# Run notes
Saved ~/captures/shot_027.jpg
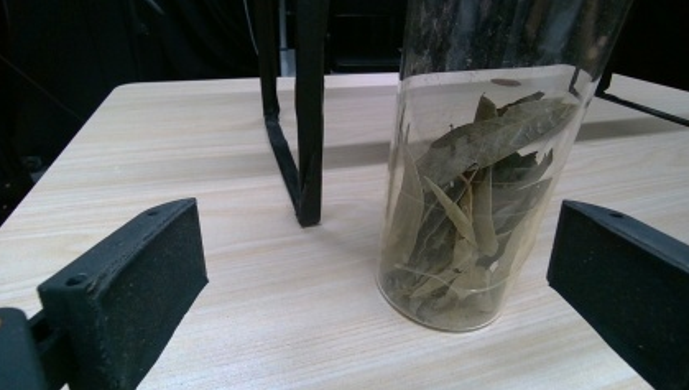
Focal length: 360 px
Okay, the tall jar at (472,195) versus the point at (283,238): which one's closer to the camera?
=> the tall jar at (472,195)
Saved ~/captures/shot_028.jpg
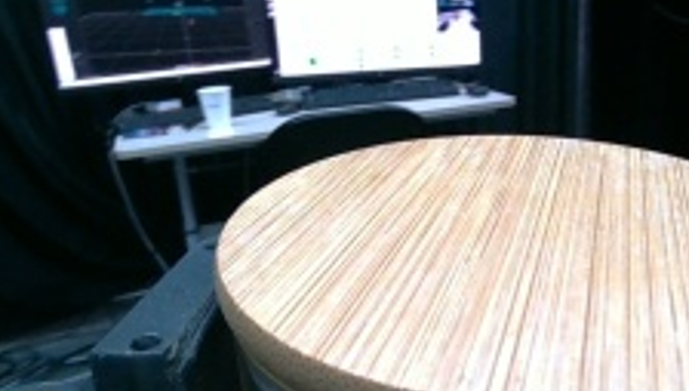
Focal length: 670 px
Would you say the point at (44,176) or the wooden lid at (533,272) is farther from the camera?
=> the point at (44,176)
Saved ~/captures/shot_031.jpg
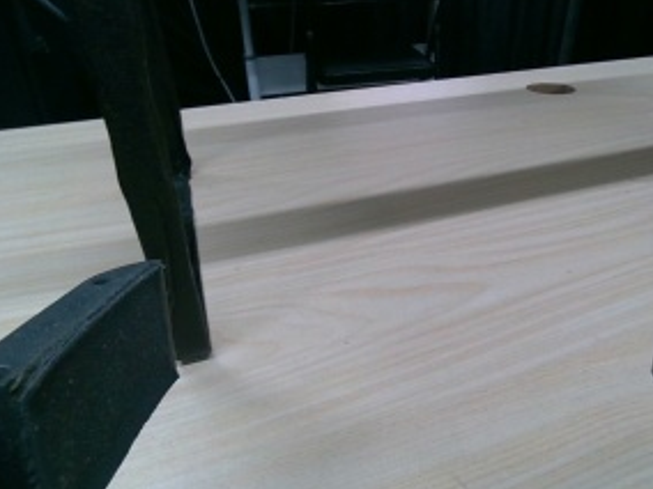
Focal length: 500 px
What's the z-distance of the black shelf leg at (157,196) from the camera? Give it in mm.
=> 150mm
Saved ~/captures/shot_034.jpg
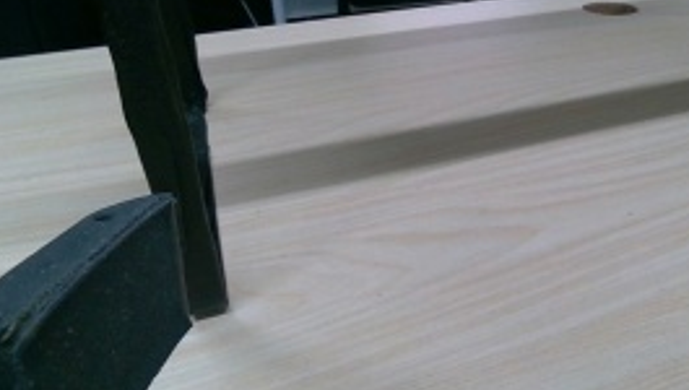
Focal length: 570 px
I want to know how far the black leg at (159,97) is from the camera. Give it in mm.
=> 149mm
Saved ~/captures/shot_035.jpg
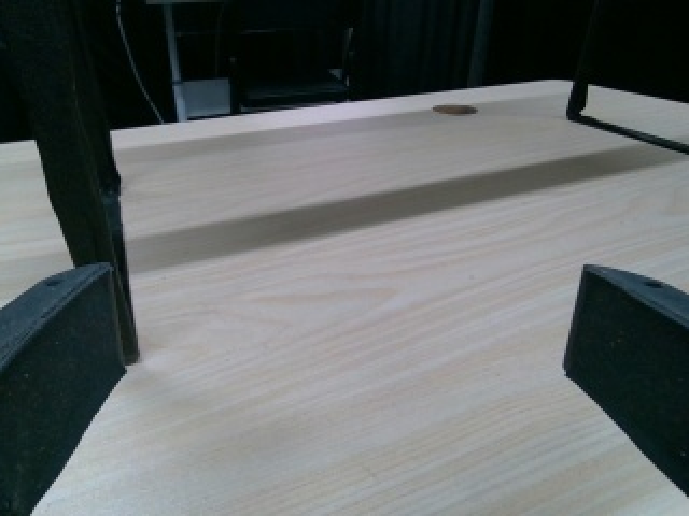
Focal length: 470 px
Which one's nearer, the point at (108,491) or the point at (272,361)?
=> the point at (108,491)
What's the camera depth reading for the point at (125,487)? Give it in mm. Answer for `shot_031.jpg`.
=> 147mm
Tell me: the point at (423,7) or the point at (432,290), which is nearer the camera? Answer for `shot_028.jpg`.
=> the point at (432,290)
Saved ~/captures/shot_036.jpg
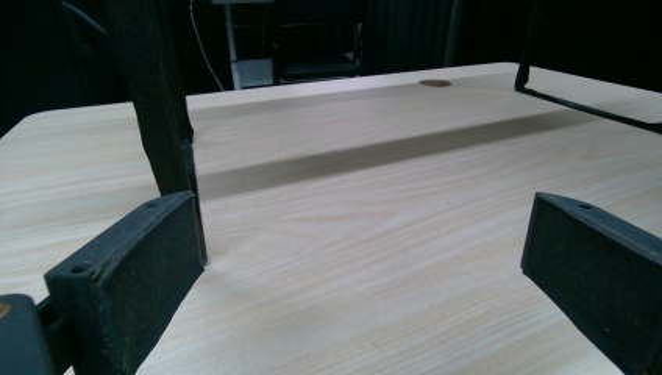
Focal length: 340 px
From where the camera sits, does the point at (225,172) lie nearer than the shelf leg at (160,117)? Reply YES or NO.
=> NO
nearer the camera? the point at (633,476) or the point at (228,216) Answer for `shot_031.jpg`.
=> the point at (633,476)
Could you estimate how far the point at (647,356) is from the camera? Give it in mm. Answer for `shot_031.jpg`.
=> 173mm
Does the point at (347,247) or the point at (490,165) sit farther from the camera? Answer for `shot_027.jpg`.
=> the point at (347,247)
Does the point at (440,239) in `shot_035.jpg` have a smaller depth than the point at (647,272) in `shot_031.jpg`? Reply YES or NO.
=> NO
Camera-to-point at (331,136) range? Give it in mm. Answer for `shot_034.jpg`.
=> 307mm
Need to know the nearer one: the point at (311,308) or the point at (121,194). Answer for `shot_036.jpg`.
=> the point at (311,308)
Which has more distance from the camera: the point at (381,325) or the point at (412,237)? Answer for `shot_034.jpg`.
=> the point at (412,237)
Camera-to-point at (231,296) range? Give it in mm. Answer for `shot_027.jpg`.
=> 168mm
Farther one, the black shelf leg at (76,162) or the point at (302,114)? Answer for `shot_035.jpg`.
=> the point at (302,114)
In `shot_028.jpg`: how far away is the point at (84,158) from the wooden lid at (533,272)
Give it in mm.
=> 2258mm
